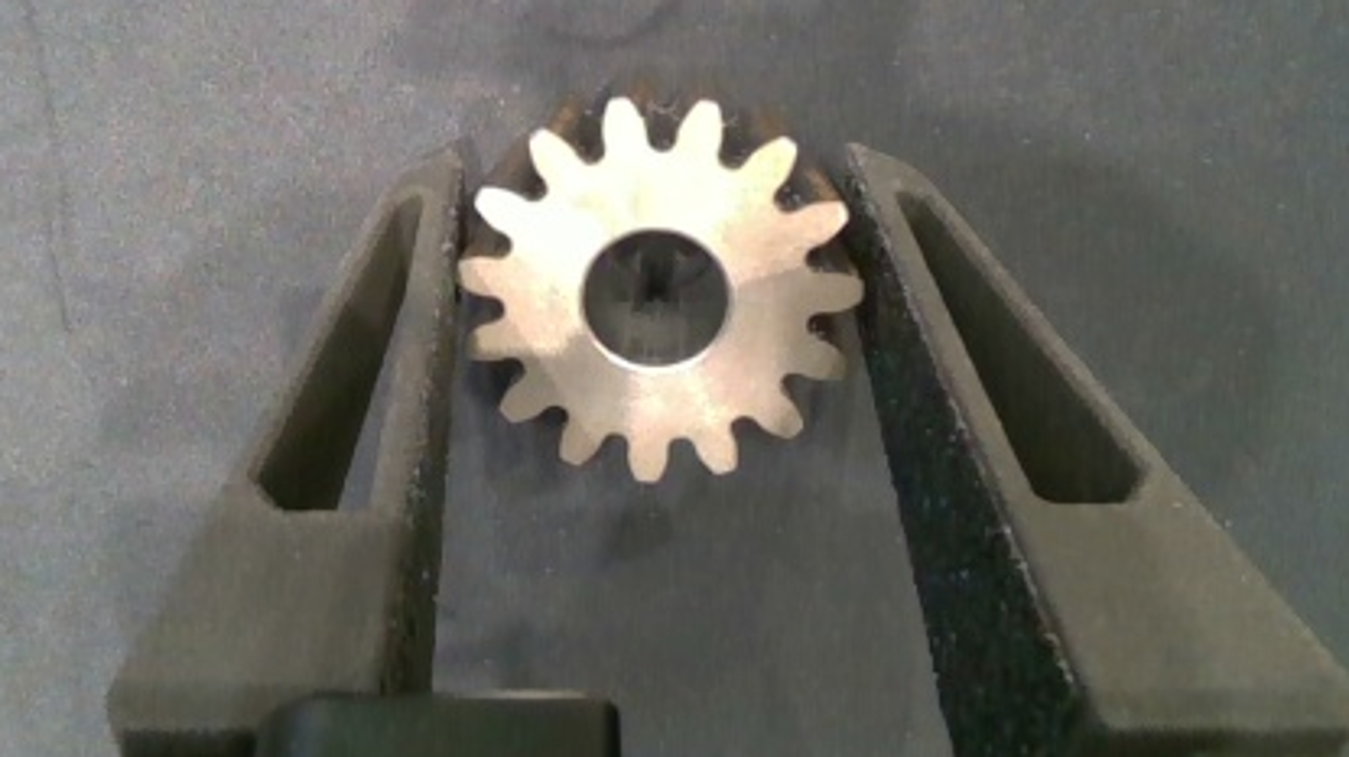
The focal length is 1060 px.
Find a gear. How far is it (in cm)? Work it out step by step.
Pixel: (654, 284)
Edges: (633, 102), (684, 436)
Size in the image = √((684 − 633)² + (436 − 102)²) = 338 px
Physical size ≈ 3.7 cm
Depth = focal length × physical size / size in the image = 1060 × 3.7 / 338 = 11.6 cm
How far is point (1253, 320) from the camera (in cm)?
12.6
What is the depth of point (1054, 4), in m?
0.12
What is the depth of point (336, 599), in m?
0.07
